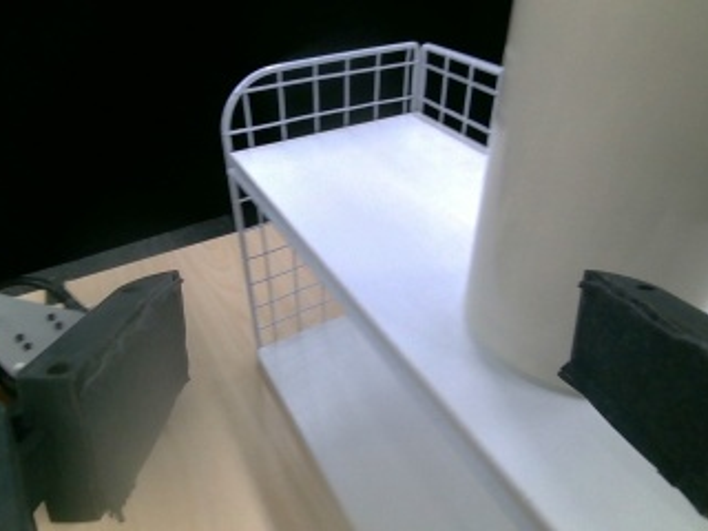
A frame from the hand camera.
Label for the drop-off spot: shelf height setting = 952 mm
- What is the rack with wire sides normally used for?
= Storing or displaying things
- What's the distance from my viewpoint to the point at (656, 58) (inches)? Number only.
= 4.4
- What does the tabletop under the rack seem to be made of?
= Light wood or wood laminate
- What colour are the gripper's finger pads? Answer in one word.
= Black
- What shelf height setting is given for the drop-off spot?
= The shelf height setting is 952 mm.
